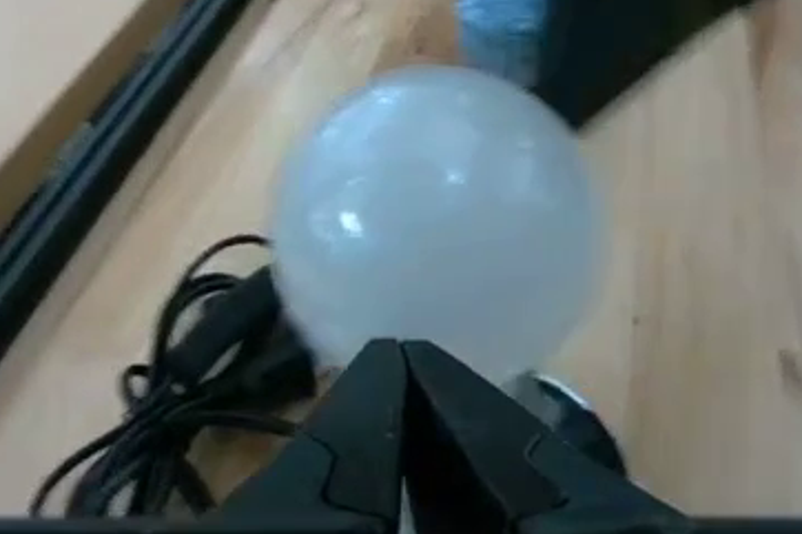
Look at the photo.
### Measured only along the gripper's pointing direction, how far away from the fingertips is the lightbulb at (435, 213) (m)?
around 0.02 meters

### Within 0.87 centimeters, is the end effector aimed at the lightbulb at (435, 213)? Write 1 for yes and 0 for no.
0

